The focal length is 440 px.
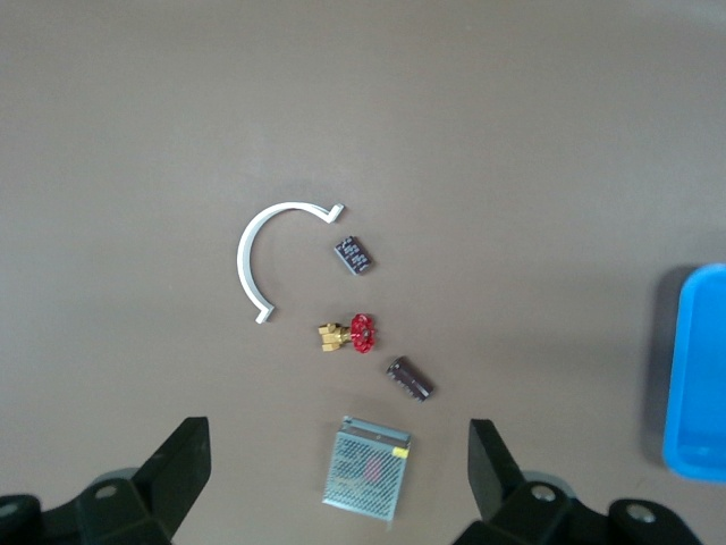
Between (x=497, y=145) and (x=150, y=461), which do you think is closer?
(x=150, y=461)

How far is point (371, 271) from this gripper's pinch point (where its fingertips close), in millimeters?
444

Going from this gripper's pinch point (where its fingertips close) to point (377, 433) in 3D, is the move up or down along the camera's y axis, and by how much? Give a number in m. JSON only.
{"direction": "down", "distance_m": 0.155}

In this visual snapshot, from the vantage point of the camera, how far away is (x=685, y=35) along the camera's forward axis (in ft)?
1.675

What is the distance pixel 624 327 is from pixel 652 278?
7.0 cm

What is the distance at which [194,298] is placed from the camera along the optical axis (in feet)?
2.133

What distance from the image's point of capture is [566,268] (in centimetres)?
56.1

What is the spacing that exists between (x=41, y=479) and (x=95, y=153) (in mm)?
548

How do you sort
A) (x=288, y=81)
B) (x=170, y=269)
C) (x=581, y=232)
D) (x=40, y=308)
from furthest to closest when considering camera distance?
(x=40, y=308) → (x=170, y=269) → (x=288, y=81) → (x=581, y=232)

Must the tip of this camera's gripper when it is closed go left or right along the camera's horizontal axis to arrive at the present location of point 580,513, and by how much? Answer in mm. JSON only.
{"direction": "right", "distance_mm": 61}

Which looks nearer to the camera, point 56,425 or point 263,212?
point 263,212

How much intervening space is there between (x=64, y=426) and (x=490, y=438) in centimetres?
81.1

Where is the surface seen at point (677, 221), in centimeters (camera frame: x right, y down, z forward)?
(38.1, -6.8, 53.3)

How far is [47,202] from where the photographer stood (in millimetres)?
672

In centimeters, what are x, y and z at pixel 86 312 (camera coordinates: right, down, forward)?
(-43.8, 5.6, 68.3)

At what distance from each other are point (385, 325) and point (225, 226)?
26.8 cm

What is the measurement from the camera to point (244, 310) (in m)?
0.640

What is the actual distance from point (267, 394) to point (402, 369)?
20.9 centimetres

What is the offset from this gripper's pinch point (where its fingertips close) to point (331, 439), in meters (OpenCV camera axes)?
(-0.040, 0.175, 0.477)

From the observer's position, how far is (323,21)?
57.5cm

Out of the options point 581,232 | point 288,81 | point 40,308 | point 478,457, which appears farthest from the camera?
point 40,308

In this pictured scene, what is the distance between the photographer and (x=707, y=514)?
0.566 meters

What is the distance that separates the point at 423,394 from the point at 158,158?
0.503 m

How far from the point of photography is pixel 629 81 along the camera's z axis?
52.5 cm

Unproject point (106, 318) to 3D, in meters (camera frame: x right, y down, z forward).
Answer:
(-0.405, 0.064, 0.679)

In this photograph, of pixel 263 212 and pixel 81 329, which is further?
pixel 81 329

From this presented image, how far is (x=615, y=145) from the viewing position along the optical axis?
53.5 centimetres
